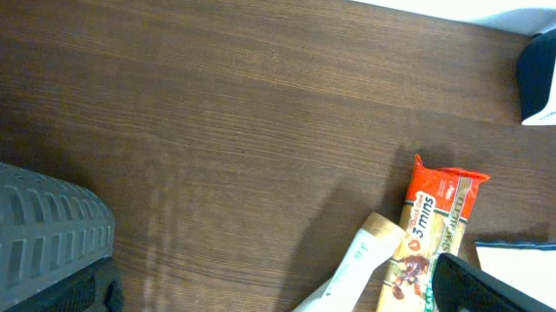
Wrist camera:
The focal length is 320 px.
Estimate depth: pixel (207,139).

42.8 centimeters

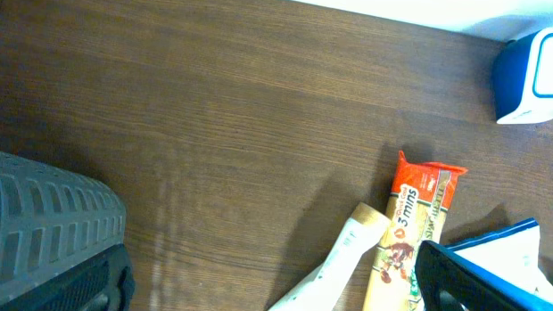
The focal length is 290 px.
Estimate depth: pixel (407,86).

46.4 centimeters

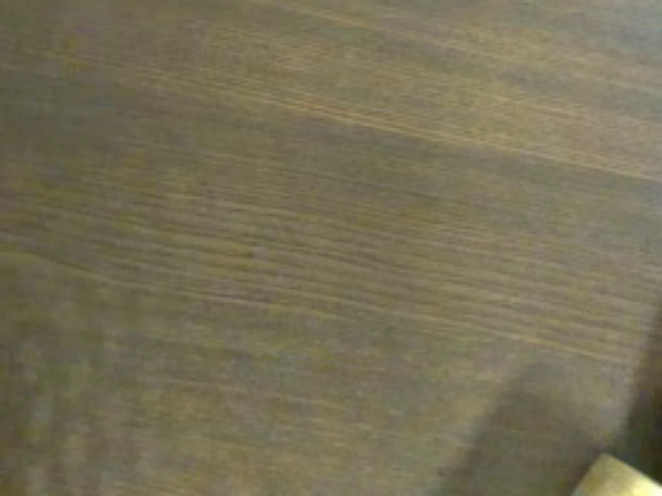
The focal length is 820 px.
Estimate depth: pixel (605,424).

42.2 centimeters

